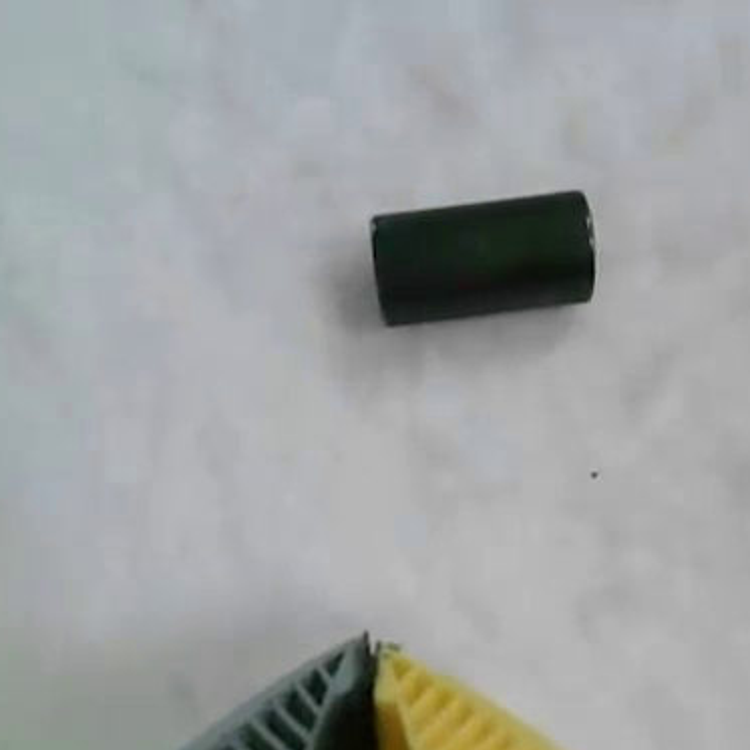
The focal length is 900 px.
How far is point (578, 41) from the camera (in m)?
0.161
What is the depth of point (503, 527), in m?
0.145
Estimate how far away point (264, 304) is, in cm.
15.5
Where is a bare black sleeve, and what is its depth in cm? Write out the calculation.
Position in the image: (483, 256)
Endpoints: (374, 273), (593, 245)
Size in pixels = sqrt((593 - 374)^2 + (273 - 245)^2) = 221 px
True size: about 3.4 cm
Depth = focal length * true size / size in pixels = 900 * 3.4 / 221 = 13.8 cm
